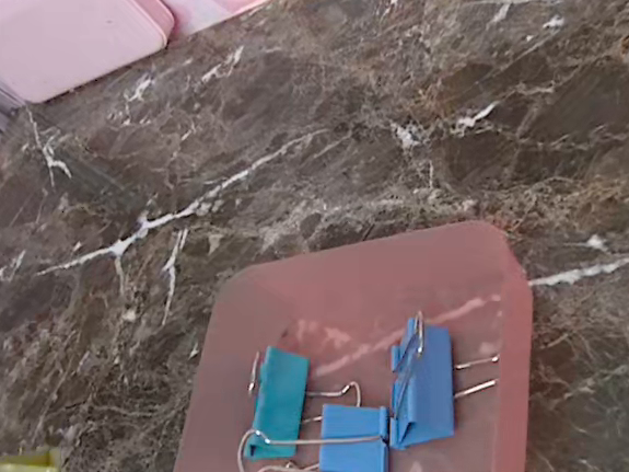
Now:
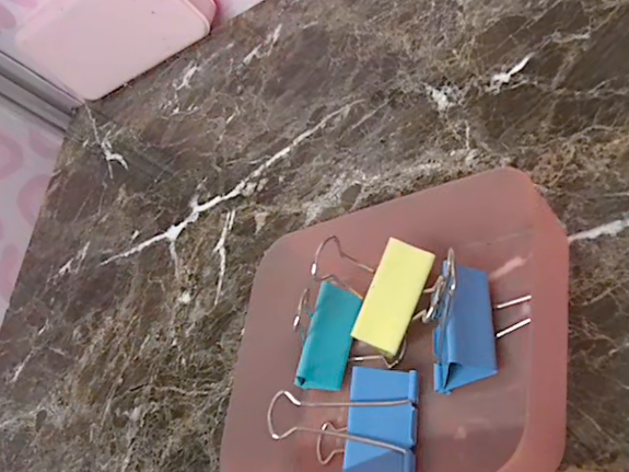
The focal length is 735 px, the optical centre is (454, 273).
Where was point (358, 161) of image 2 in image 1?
[319, 190]
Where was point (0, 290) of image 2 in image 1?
out of view
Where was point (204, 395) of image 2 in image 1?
[147, 417]
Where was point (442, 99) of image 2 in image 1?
[407, 137]
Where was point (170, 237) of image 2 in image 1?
[115, 251]
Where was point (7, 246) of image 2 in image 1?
out of view
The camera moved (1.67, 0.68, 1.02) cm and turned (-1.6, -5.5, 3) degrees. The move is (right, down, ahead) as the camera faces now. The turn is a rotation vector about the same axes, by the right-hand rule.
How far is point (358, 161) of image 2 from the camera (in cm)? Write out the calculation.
Same point in image 1: (319, 190)
Lens distortion: small, but non-square pixels can throw off triangulation
Depth by eye ~ 46.7 cm
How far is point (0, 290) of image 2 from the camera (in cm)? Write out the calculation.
Same point in image 1: out of view, so can't triangulate
Depth by eye ~ 74.5 cm
